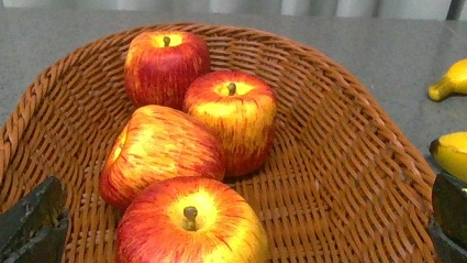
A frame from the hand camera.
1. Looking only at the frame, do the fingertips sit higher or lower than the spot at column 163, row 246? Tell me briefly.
The fingertips are higher in the frame.
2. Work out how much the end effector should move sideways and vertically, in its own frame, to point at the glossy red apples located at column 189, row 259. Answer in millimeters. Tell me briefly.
Move 13 millimeters to the left and 77 millimeters down.
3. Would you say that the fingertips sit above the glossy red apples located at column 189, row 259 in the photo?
Yes.
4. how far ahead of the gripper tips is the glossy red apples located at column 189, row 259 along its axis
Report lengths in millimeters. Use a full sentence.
Along the tool axis, the glossy red apples located at column 189, row 259 sits beyond the tool tip by 40 millimeters.
